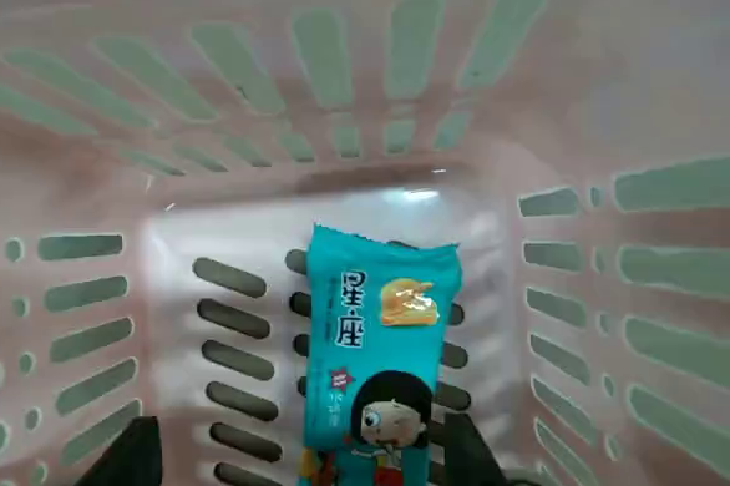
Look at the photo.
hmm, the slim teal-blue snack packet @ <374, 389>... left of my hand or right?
right
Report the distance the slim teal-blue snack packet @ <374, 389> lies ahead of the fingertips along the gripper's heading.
1.4 centimeters
